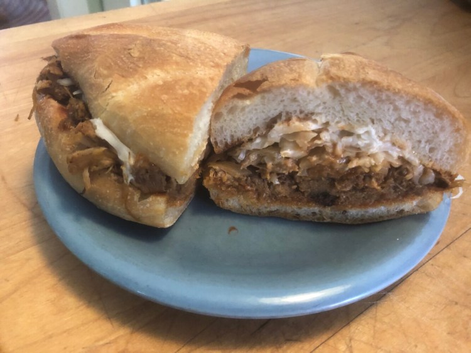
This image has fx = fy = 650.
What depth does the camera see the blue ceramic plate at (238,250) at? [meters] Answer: 0.346m
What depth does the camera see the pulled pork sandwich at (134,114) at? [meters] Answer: 0.333m
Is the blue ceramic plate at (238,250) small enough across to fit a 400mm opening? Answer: Yes
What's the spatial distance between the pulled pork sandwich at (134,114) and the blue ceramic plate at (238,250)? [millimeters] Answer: 90mm
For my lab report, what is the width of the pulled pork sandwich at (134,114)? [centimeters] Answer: 10.3cm
